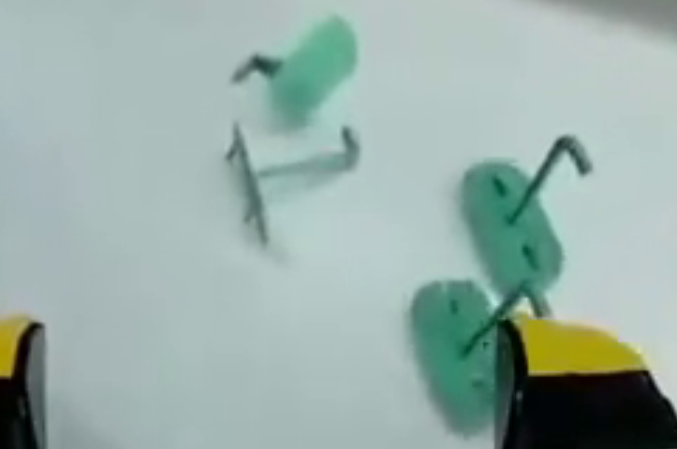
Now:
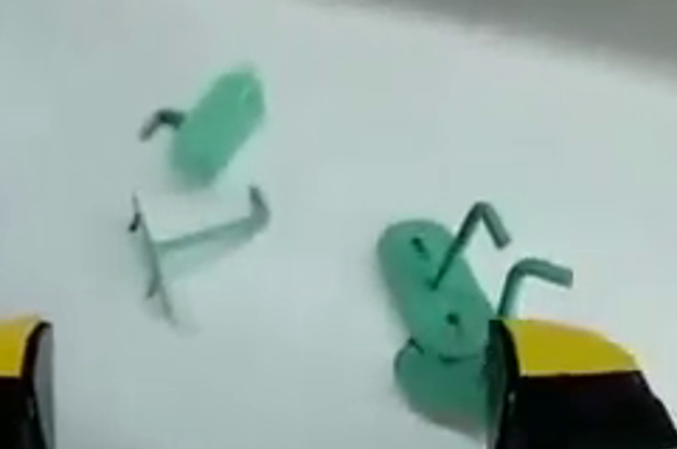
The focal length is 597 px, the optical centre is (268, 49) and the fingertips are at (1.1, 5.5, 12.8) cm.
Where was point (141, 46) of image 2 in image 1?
[225, 4]
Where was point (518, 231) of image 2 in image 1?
[597, 162]
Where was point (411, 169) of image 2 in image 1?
[492, 119]
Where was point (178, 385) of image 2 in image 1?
[269, 308]
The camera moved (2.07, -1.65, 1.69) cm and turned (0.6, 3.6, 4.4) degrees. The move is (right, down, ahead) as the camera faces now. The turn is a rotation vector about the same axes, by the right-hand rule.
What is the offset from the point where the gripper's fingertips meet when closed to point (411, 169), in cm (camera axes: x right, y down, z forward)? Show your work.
In image 1: (492, 119)
Lens distortion: small
Corrected for the turn = (492, 119) rotated by (-0.6, -3.6, -4.4) degrees = (455, 108)
Disparity in y = 108 − 169 = -61 px
Pixels from centre = 108 − 49 = 59 px
Depth = (focal length × move down − pixels from centre × move ahead) ÷ disparity = (597 × (-1.65) − 59 × 1.69) ÷ (-61) = (-985.05 − 99.71) ÷ (-61) = -1084.76 ÷ (-61) = 17.8 cm
Right of the camera ≈ 4.4 cm
Down from the camera ≈ 3.7 cm
From the fingertips = (right, down, depth) − fingertips = (4.4, 3.7, 17.8) − (1.1, 5.5, 12.8) = (3.3, -1.8, 5.0) cm
Between the fingers? no
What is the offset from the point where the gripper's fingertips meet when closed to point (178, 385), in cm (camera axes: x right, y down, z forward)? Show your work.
In image 1: (269, 308)
Lens distortion: too large to triangulate
Depth by eye ≈ 15.4 cm
Right of the camera ≈ -2.7 cm
Down from the camera ≈ 9.9 cm
From the fingertips = (right, down, depth) − fingertips = (-2.7, 9.9, 15.4) − (1.1, 5.5, 12.8) = (-3.8, 4.4, 2.6) cm
Between the fingers? no
